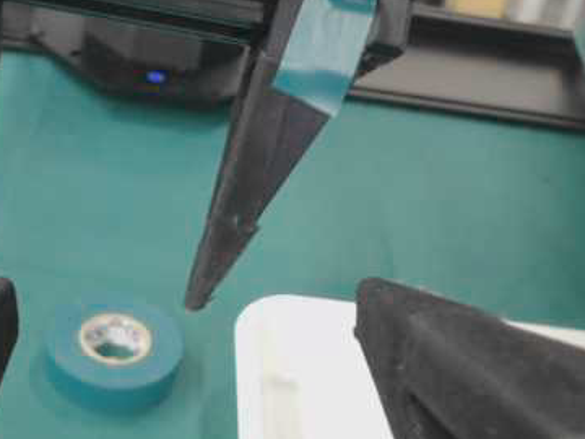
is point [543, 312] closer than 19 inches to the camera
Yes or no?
no
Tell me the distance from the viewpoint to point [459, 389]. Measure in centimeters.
11.5 centimeters
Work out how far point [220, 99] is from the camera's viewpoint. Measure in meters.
0.738 meters
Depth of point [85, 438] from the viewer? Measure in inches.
19.3 inches
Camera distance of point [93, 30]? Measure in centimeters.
75.8 centimeters
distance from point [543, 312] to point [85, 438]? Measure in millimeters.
299 millimeters
